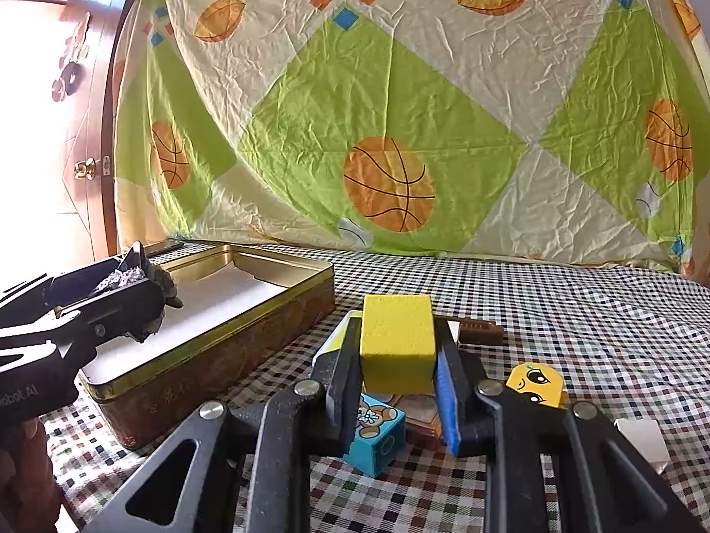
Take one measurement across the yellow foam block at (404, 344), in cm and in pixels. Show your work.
Real size ≈ 2.4 cm
Endpoints: (360, 344), (434, 344)
Size in the image = 434 − 360 = 74 px
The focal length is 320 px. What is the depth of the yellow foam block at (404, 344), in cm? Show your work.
Distance = focal length × real size / size in the image = 320 × 2.4 / 74 = 10.4 cm
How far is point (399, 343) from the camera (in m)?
0.099
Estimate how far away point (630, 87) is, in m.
0.405
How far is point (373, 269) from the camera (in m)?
0.490
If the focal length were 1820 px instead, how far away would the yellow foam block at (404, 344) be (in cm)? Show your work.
Distance = focal length × real size / size in the image = 1820 × 2.4 / 74 = 59.0 cm
